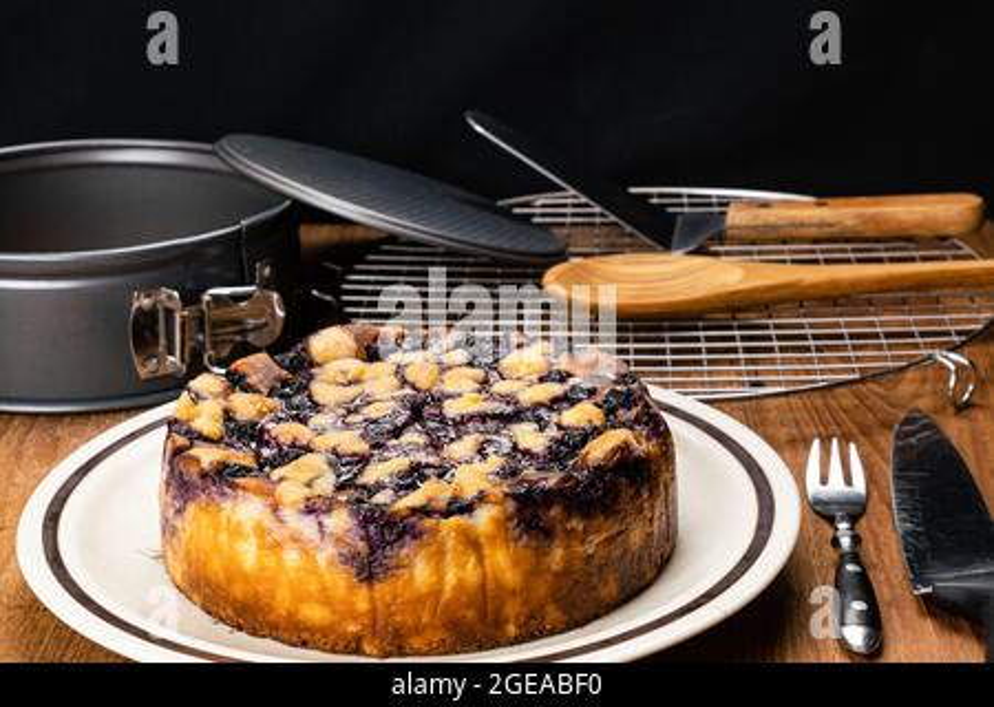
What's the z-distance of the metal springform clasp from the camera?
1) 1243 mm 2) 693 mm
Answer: 1
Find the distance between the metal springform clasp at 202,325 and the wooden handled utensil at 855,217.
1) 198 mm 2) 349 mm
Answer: 2
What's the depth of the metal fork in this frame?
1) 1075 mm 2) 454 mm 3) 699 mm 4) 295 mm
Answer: 1
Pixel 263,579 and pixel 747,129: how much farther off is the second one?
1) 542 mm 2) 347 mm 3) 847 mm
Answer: 1
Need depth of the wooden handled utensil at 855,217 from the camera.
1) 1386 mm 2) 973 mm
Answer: 1
